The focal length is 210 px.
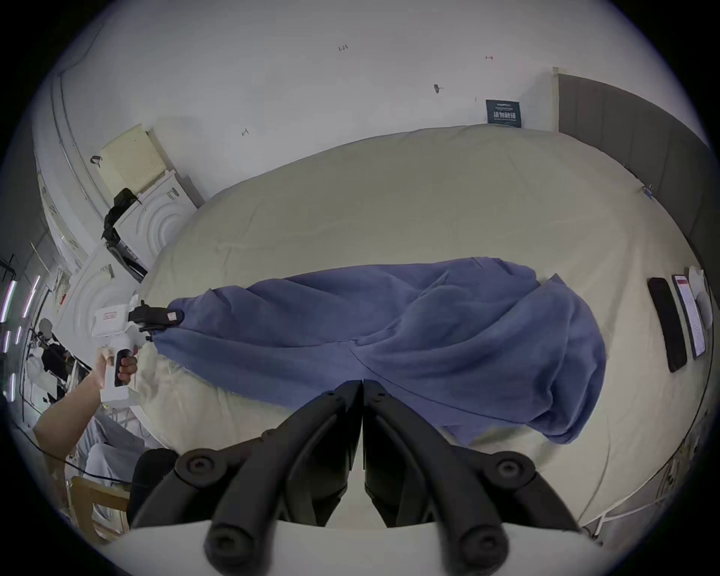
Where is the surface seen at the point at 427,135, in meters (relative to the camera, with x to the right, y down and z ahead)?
(0.243, -0.555, 0.622)

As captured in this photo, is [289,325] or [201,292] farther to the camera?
[201,292]

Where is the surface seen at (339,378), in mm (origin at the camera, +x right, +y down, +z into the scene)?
(-18, 79, 175)

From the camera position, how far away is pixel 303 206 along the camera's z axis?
0.450m

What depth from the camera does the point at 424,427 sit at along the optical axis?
61mm

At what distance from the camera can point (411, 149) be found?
535 millimetres

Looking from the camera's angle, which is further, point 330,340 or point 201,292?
point 201,292

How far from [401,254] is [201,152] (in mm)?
1477

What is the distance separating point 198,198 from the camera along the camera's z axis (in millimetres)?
1198

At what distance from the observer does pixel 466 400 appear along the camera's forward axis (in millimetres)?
128

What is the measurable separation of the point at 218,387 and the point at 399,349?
0.238 m

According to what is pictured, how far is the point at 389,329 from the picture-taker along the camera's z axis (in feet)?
0.605

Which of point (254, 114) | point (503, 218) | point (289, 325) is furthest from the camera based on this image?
point (254, 114)

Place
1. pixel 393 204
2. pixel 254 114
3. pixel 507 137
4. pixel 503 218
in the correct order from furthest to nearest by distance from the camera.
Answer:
pixel 254 114 > pixel 507 137 > pixel 393 204 > pixel 503 218

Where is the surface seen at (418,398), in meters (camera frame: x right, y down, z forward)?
(0.043, 0.082, 0.142)

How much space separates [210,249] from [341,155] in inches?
21.98

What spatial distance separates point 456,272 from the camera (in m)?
0.213

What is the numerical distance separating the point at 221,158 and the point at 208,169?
15.2cm

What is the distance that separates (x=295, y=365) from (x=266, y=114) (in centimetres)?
117.8

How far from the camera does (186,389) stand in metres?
0.233

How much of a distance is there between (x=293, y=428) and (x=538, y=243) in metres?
0.326

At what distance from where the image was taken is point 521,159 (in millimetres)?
354

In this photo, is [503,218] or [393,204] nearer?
[503,218]
